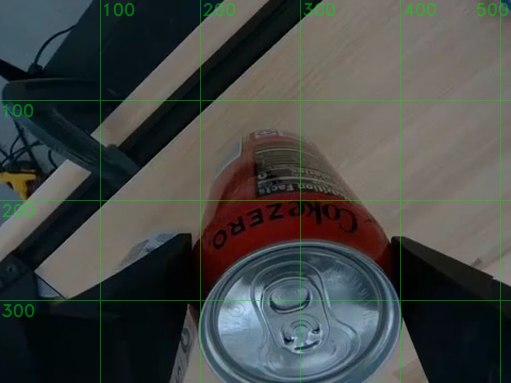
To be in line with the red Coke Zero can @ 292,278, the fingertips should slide 0.4 cm left.
